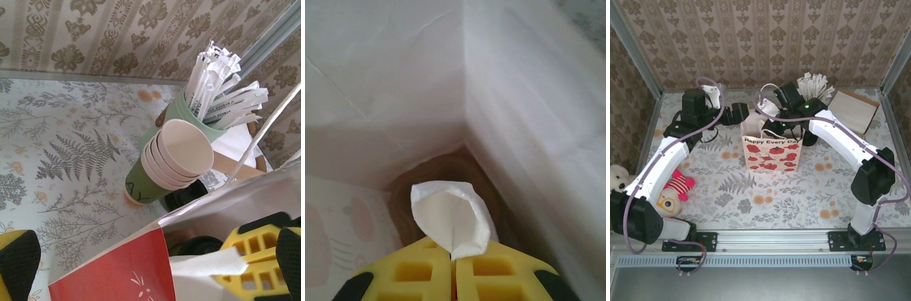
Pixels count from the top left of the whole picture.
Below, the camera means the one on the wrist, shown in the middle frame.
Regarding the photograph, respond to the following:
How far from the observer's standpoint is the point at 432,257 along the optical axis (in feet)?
0.23

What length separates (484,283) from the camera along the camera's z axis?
0.06 meters

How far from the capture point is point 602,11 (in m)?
0.36

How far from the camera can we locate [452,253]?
7.0 cm

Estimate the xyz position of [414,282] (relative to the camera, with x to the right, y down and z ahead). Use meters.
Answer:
(-0.010, 0.032, 0.059)

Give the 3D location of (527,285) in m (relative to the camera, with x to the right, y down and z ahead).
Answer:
(0.017, 0.032, 0.057)

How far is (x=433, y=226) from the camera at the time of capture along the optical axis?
0.07m

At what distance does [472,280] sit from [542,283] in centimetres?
1.6

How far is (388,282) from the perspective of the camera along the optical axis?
0.191 feet

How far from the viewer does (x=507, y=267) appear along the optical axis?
0.07 metres

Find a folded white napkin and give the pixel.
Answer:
(450, 220)

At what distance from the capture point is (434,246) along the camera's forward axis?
78mm
